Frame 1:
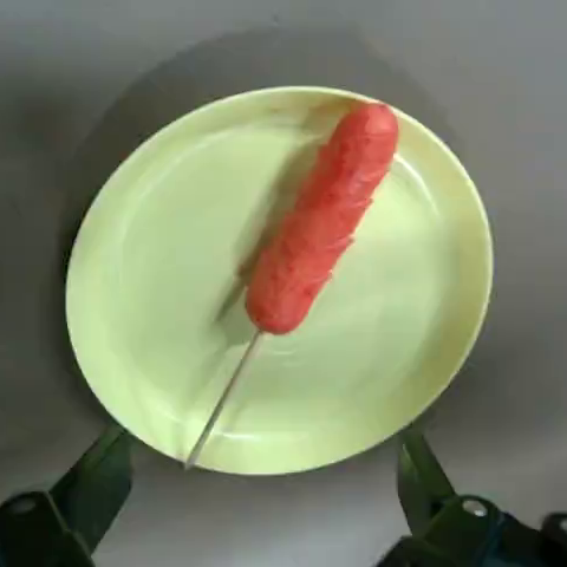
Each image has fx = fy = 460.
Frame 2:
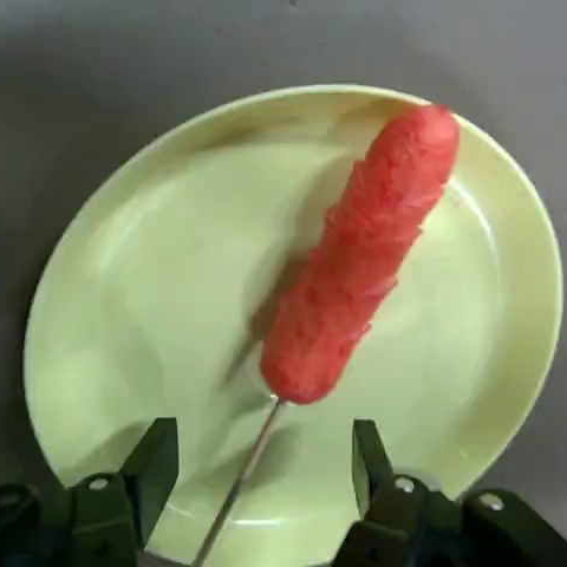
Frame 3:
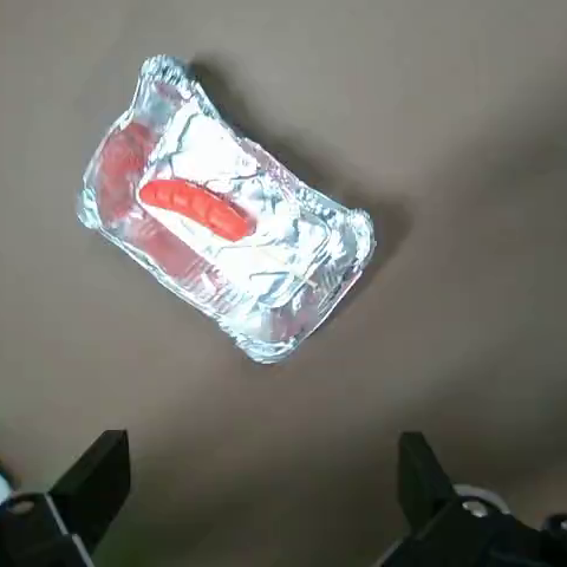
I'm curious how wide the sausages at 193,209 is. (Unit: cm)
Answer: Around 3.1cm
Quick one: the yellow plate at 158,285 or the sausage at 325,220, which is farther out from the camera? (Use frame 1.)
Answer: The yellow plate
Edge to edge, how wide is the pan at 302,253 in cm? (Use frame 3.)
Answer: Around 14.4cm
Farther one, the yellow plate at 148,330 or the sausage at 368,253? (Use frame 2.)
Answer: The yellow plate
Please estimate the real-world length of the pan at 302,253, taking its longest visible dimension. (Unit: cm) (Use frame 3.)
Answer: Around 23.1cm
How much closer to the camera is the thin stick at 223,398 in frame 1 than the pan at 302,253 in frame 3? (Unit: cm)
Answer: 17.9cm
